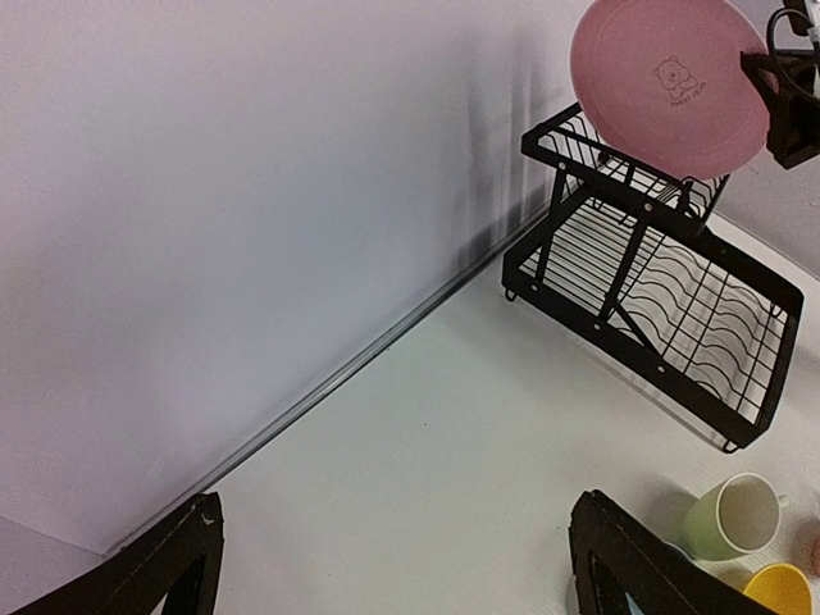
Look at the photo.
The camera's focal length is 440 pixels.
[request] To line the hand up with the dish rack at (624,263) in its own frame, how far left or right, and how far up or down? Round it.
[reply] 0.23 metres right and 0.05 metres down
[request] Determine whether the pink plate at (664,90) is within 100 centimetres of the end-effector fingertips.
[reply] Yes
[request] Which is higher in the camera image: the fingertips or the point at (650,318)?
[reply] The point at (650,318)
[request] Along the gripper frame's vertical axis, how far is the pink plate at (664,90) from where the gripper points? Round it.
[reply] 0.13 metres up
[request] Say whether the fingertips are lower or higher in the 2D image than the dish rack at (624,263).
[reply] Lower
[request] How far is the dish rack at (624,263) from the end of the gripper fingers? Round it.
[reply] 0.40 metres
